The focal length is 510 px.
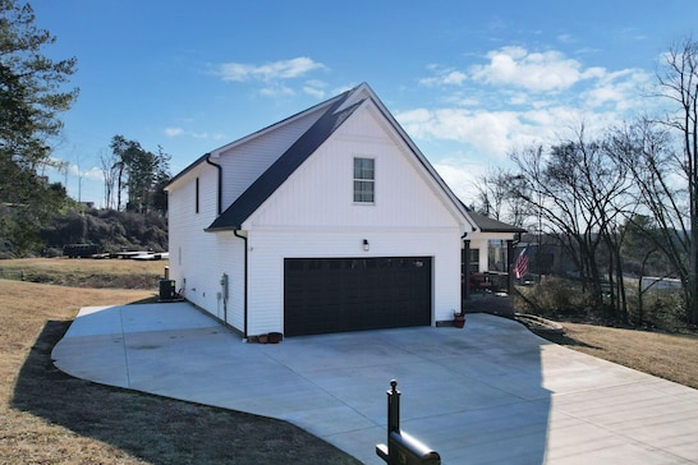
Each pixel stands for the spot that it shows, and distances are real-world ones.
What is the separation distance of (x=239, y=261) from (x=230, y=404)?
19.8 feet

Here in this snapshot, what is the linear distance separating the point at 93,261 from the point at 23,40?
2142cm

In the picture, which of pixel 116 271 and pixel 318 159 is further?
pixel 116 271

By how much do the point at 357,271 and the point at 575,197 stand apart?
22.9 meters

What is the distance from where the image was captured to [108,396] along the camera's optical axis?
7824 millimetres

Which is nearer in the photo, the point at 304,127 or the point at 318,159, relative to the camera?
the point at 318,159

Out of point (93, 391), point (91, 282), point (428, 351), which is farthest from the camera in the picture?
point (91, 282)

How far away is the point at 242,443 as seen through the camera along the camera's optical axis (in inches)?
240

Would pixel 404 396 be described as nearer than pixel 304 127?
Yes

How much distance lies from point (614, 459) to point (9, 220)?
101ft

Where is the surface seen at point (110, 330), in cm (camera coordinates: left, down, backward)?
(661, 271, -1381)

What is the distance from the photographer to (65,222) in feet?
199

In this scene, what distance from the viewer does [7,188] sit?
27.0m

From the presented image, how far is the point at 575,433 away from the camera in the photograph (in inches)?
275

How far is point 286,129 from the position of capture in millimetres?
17085

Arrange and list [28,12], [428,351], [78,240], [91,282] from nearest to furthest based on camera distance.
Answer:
[428,351]
[28,12]
[91,282]
[78,240]

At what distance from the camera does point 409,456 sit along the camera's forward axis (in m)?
2.93

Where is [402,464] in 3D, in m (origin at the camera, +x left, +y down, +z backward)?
(-0.32, 1.39, -3.03)

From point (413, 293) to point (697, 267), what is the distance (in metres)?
20.1

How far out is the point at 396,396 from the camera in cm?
323

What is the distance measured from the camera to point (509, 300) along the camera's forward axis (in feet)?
58.0

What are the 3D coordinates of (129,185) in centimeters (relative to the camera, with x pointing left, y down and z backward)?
(3384, -719, -7728)

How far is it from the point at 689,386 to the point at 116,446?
997 cm
